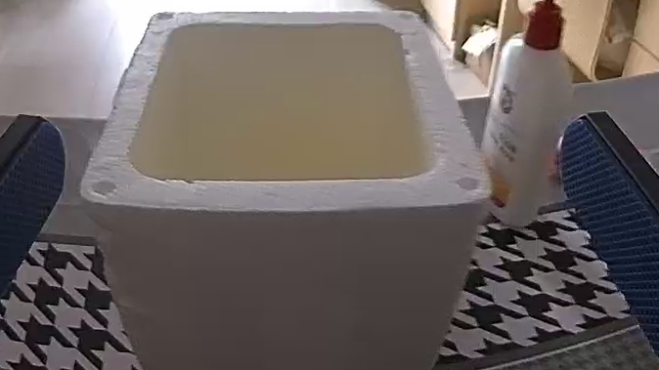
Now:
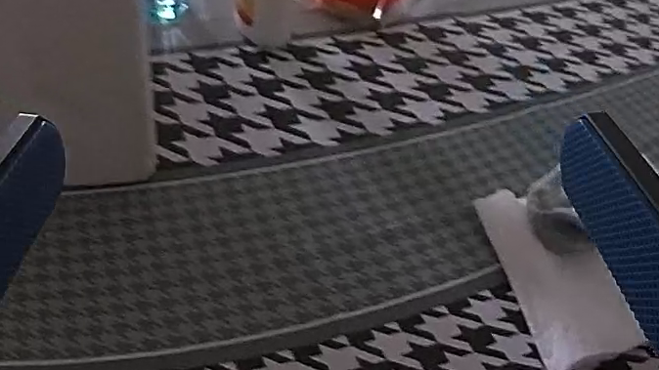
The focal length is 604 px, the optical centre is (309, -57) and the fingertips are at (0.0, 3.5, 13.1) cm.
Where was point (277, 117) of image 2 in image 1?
[530, 304]
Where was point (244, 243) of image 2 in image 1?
out of view
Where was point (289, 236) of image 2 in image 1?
out of view
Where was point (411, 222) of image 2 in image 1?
out of view
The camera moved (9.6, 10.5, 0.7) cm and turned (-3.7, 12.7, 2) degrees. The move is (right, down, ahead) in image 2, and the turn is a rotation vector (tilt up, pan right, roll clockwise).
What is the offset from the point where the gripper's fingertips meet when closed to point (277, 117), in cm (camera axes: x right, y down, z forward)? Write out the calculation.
Match in image 1: (530, 304)
Lens distortion: too large to triangulate
Estimated depth: about 35.9 cm
Right of the camera: about -2.0 cm
Down from the camera: about 10.7 cm
Offset = (right, down, depth) - fingertips = (-2.0, 10.7, 35.9) - (0.0, 3.5, 13.1) = (-2.0, 7.2, 22.8) cm
Is that point where the fingertips would close? no
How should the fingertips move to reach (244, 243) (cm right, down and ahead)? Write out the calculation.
Match in image 1: out of view, so can't triangulate
Estimated depth: about 26.6 cm
Right of the camera: about -3.2 cm
Down from the camera: about 14.6 cm
Offset = (right, down, depth) - fingertips = (-3.2, 14.6, 26.6) - (0.0, 3.5, 13.1) = (-3.2, 11.1, 13.5) cm
Is that point where the fingertips would close? no
